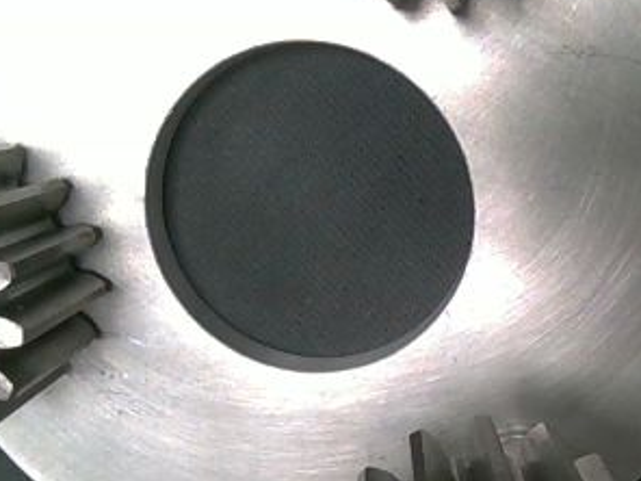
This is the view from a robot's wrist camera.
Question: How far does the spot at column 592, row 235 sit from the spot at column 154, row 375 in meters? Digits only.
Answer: 0.074

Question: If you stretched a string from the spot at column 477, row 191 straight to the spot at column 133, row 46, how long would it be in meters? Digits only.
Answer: 0.055

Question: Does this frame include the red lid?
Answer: nope

